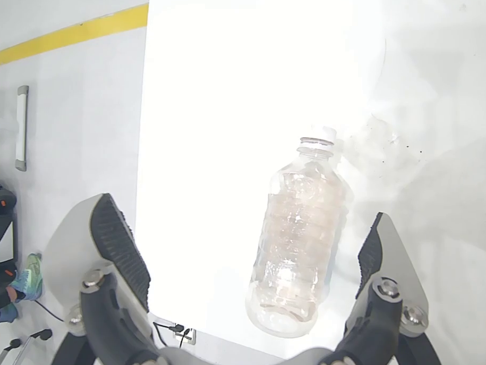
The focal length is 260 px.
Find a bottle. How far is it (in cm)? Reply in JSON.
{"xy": [304, 209], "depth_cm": 21.0}
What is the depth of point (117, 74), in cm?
112.7
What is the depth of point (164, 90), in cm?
31.4
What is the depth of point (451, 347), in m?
0.218
